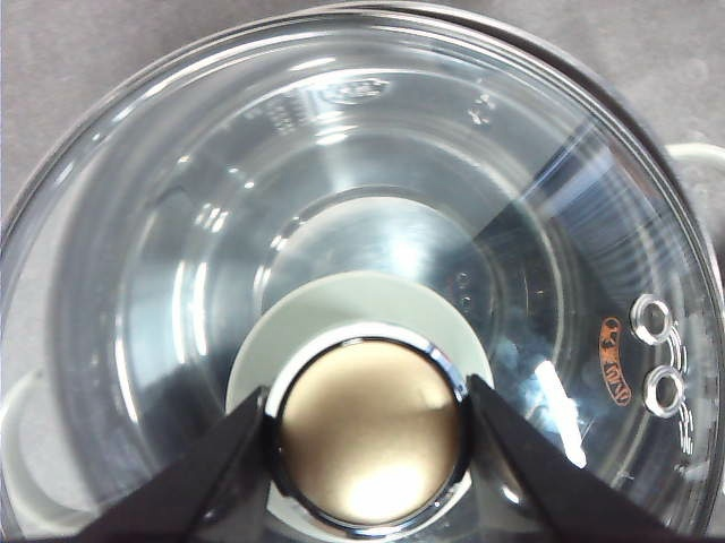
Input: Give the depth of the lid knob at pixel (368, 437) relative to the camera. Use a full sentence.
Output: The camera is separated from the lid knob at pixel (368, 437) by 100 mm.
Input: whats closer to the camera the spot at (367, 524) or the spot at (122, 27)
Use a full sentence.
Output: Out of the spot at (367, 524) and the spot at (122, 27), closest to the camera is the spot at (367, 524).
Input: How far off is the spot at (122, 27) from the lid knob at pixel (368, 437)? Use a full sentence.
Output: The distance separating the lid knob at pixel (368, 437) and the spot at (122, 27) is roughly 312 mm.
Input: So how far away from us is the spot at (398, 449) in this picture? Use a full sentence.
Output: The range from the camera to the spot at (398, 449) is 100 mm.
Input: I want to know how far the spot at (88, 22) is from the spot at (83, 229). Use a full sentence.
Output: The segment joining the spot at (88, 22) and the spot at (83, 229) has a length of 198 mm.
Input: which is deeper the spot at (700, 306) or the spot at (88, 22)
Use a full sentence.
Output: Between the spot at (700, 306) and the spot at (88, 22), the more distant from the lens is the spot at (88, 22).
